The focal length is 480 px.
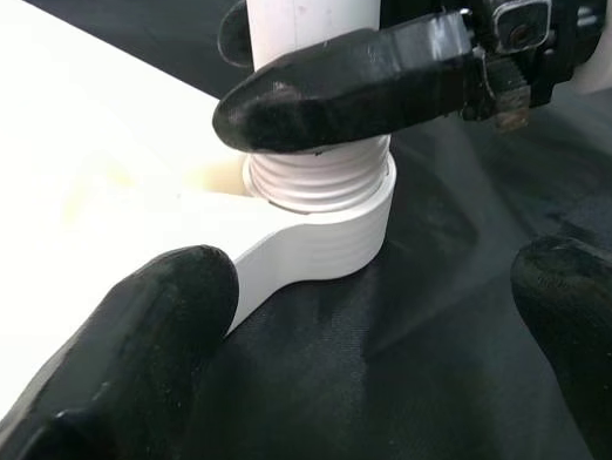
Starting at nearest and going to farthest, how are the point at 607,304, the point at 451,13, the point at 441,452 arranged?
the point at 607,304 < the point at 451,13 < the point at 441,452

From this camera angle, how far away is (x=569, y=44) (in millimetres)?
107

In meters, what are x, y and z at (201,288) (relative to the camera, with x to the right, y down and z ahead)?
(-0.018, 0.010, 0.084)

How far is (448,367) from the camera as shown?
0.173 m

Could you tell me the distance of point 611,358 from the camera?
0.216 feet

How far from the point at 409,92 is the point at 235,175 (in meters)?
0.102

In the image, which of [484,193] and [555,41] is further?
[484,193]

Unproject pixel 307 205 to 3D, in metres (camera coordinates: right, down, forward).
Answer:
(0.001, -0.008, 0.162)

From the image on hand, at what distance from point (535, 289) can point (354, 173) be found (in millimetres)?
79

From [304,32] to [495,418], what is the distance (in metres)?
0.136

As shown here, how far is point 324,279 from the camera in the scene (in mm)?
198

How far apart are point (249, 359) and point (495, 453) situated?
89 millimetres

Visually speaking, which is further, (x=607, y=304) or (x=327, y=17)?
(x=327, y=17)

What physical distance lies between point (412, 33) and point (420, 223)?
0.428 feet

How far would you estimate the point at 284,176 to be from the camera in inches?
6.11

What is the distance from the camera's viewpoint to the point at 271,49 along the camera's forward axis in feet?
0.411

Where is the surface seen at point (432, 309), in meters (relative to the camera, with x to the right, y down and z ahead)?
(0.051, 0.032, 0.192)

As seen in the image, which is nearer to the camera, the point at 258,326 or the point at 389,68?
the point at 389,68

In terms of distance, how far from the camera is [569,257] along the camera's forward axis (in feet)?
0.261

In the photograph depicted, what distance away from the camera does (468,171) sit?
9.62 inches

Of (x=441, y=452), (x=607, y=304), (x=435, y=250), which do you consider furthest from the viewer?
(x=435, y=250)

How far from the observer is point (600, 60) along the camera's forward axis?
109 millimetres

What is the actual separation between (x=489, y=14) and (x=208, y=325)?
8.4 centimetres
